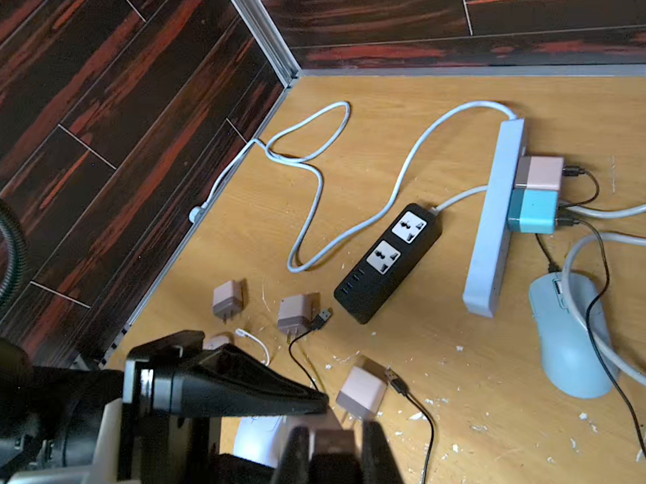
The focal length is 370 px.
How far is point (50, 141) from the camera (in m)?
0.617
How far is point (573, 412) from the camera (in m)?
0.338
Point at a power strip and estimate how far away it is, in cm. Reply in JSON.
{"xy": [379, 272], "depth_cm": 46.9}
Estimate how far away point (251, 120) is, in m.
0.899
